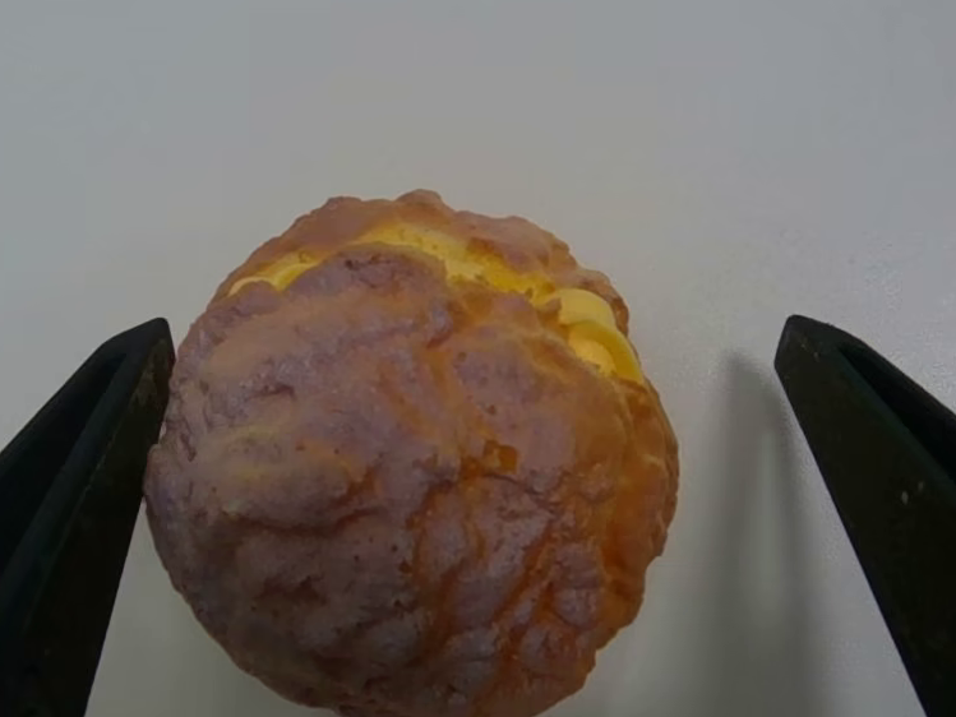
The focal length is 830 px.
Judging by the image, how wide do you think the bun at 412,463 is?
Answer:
6.2 cm.
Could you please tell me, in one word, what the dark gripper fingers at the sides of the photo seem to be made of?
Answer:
Plastic
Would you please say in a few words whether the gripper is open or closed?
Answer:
The gripper is open.
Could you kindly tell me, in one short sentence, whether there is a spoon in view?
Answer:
No, there is no spoon in view.
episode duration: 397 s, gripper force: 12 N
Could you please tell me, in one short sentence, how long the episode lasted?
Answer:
The episode lasted 397 s.
